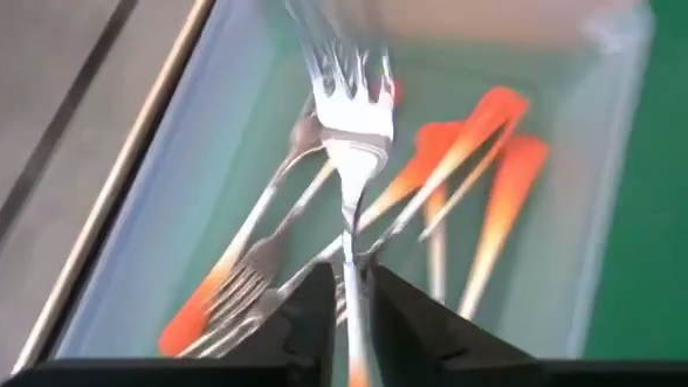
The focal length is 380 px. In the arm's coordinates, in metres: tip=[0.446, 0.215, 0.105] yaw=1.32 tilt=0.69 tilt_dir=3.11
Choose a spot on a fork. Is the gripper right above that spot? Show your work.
Fork: pixel (185, 329)
Where the gripper would land: (370, 306)
Gap right in the picture ~ -0.103 m
Gap up in the picture ~ -0.011 m
Picture right, in the arm's axes = (cos(yaw), sin(yaw)) = (cos(1.32), sin(1.32)) = (0.248, 0.969)
Picture up, in the arm's axes = (-sin(yaw), cos(yaw)) = (-0.969, 0.248)
Move = gap right * picture right + gap up * picture up = -0.103 * (0.248, 0.969) + (-0.011) * (-0.969, 0.248) = (-0.015, -0.103) m
New position = tip + move = (0.446, 0.215) + (-0.015, -0.103) = (0.431, 0.112) m
Length of the move = sqrt((-0.015)**2 + (-0.103)**2) = 0.104 m
Lined up (within 0.02 m)? 0.104 >= 0.02, so no
